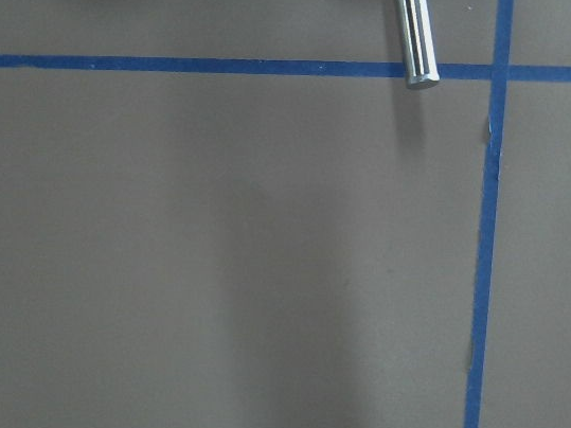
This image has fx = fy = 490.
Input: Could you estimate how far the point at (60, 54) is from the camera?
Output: 36.5 cm
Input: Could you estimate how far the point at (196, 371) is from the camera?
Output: 37.5 cm
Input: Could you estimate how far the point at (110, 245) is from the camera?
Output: 37.6 cm
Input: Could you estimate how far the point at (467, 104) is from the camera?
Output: 31.8 cm
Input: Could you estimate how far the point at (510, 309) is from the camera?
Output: 32.8 cm
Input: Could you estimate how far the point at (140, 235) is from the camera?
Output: 37.1 cm
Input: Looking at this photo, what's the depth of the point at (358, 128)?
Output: 33.2 cm
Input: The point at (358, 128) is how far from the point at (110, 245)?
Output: 20.4 cm
